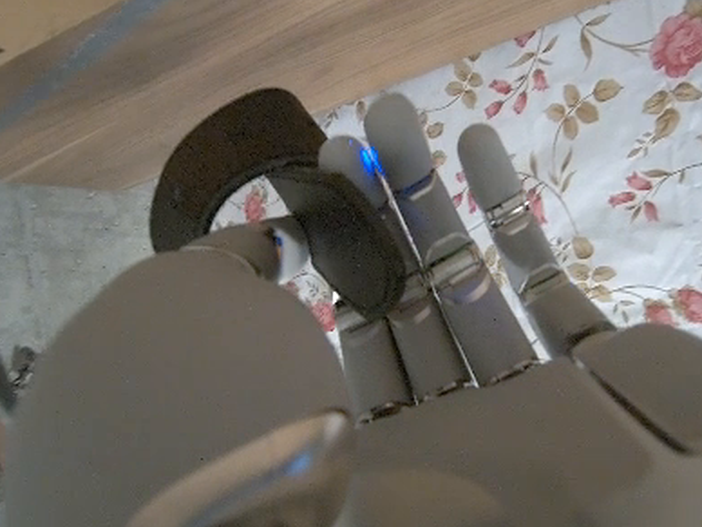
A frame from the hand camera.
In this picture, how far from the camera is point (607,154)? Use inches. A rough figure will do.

15 inches

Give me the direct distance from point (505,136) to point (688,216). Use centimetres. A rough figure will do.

19 centimetres

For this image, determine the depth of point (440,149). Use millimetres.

487 millimetres

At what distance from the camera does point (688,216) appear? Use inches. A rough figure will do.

13 inches

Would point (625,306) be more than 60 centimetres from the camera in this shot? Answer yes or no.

no

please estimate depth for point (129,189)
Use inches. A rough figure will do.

34 inches

